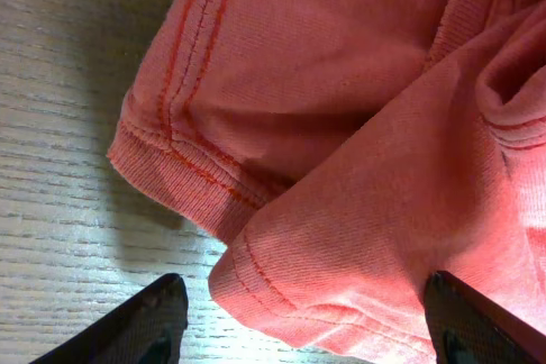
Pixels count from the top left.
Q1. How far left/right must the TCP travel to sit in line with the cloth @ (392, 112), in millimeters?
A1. right: 22 millimetres

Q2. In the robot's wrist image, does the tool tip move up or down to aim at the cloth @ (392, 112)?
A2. up

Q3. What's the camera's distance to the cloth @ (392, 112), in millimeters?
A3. around 89 millimetres

